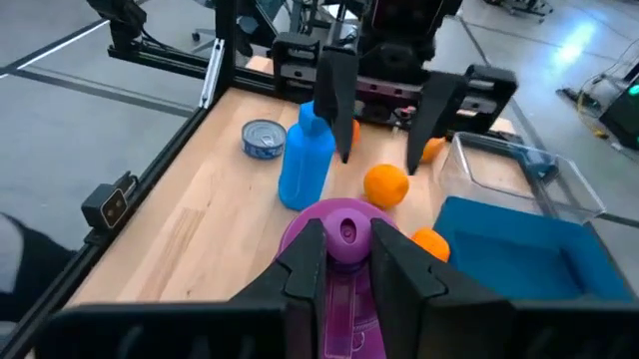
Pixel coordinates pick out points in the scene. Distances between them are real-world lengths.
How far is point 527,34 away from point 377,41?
18.285 feet

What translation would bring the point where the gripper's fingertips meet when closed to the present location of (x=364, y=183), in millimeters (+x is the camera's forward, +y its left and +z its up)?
(462, -72, 7)

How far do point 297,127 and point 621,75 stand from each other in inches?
186.01

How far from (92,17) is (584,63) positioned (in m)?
5.472

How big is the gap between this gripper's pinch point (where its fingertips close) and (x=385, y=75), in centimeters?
18.3

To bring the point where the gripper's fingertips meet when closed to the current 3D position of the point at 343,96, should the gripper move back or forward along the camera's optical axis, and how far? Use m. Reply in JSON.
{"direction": "forward", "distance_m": 0.138}

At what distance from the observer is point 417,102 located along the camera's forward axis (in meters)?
0.270

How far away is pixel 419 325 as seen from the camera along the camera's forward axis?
2.52 inches

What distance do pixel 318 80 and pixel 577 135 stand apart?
3399 mm

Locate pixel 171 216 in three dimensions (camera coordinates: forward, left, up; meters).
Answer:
(0.484, 0.219, -0.059)

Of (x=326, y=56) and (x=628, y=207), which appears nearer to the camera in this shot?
(x=326, y=56)

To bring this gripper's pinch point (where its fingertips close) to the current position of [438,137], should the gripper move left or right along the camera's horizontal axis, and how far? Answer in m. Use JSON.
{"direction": "right", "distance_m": 0.084}

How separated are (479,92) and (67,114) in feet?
7.147

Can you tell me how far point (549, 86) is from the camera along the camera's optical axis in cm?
345.0

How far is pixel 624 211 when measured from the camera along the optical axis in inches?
83.76

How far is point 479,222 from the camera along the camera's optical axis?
1.836 ft

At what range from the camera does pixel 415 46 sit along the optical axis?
257 millimetres

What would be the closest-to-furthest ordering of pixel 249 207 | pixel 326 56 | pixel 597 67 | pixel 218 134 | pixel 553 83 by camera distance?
pixel 326 56, pixel 249 207, pixel 218 134, pixel 553 83, pixel 597 67

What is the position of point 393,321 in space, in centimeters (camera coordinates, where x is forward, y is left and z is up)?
(7.8, -1.8, -3.5)

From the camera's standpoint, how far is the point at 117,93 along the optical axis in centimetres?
200.4

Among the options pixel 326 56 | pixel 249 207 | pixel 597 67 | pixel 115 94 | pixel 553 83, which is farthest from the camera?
pixel 597 67

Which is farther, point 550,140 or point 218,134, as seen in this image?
point 550,140

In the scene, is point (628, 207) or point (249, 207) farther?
point (628, 207)

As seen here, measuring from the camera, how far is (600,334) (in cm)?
3.6

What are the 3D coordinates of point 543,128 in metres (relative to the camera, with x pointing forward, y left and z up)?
(2.755, -1.933, 0.421)

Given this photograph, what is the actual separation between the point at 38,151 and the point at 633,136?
4218mm

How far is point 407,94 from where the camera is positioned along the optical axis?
0.264m
